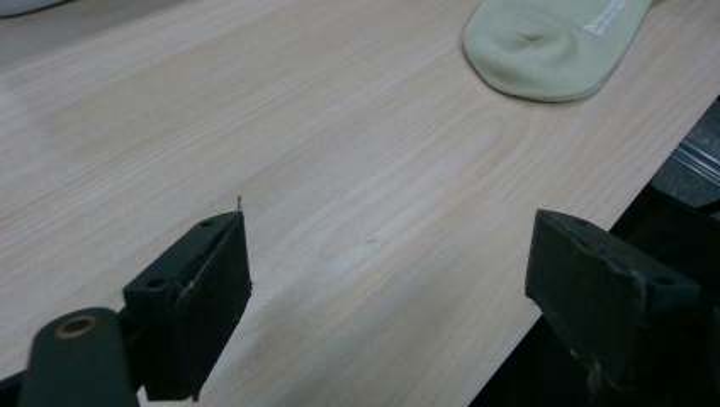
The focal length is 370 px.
How far off is point (569, 82) from whoever took this picture?
I'd estimate 18 centimeters.
How far does point (345, 34) sit from point (123, 150)?
They're about 12 centimeters apart.
So which is further, point (620, 190) or point (94, 214)?
Point (620, 190) is further.
farther from camera: point (123, 150) or point (145, 312)?
The farther one is point (123, 150).
